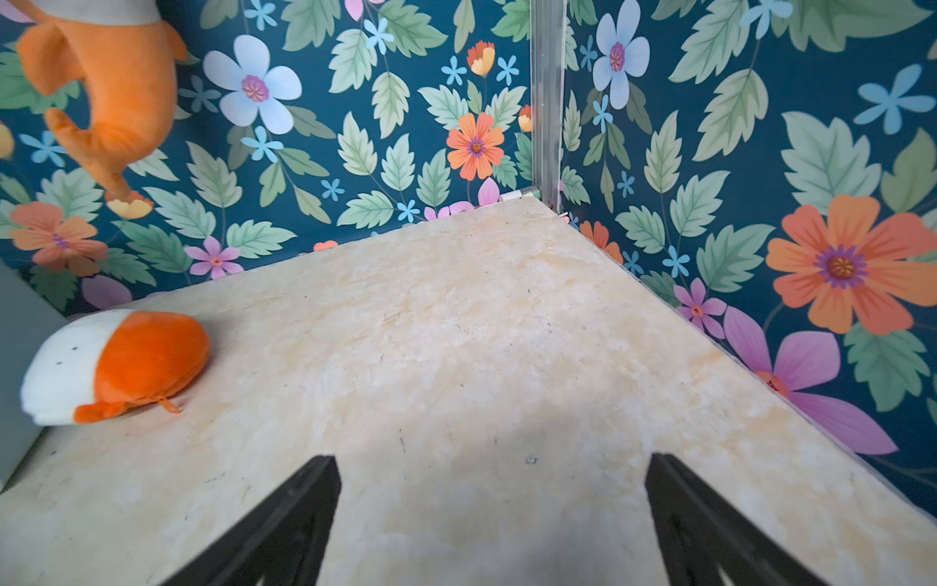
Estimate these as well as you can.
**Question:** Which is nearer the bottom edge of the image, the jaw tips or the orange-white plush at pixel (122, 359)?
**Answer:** The jaw tips are closer to the bottom edge than the orange-white plush at pixel (122, 359).

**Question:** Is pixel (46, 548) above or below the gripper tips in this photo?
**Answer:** In the photo, pixel (46, 548) is below the gripper tips.

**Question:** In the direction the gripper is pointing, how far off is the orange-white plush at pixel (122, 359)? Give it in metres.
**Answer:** 0.13 metres along the approach axis.

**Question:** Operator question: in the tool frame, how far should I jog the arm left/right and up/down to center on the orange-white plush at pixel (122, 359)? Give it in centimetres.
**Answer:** It's 26 centimetres left and 6 centimetres down in the gripper's frame.

